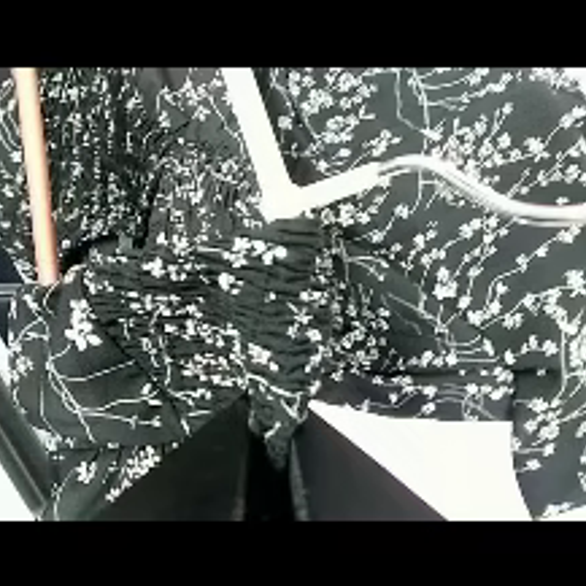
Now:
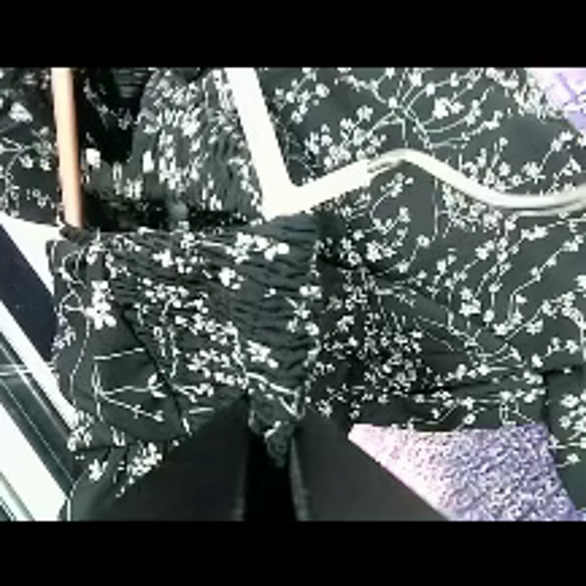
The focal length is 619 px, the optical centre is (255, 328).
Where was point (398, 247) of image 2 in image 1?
[373, 214]
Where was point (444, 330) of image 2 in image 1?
[414, 312]
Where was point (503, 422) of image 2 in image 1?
[465, 416]
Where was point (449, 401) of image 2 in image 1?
[410, 387]
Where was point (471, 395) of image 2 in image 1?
[434, 384]
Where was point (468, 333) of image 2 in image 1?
[440, 318]
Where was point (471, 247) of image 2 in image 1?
[454, 223]
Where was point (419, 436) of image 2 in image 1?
[373, 419]
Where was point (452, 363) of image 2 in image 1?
[418, 347]
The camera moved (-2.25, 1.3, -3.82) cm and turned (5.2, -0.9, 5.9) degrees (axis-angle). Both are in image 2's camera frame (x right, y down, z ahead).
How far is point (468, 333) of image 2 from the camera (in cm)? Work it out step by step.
Same point in image 1: (440, 318)
Lens distortion: small
Without the rotation = (440, 318) rotated by (-5.2, 0.9, -5.9) degrees = (452, 355)
Disparity in y = 355 - 333 = 22 px
Pixels from centre = 355 - 328 = 27 px
Depth = (focal length × move down - pixels from centre × move ahead) / disparity = (619 × 1.3 - 27 × (-3.82)) / 22 = (804.7 - (-103.14)) / 22 = 907.84 / 22 = 41.3 cm
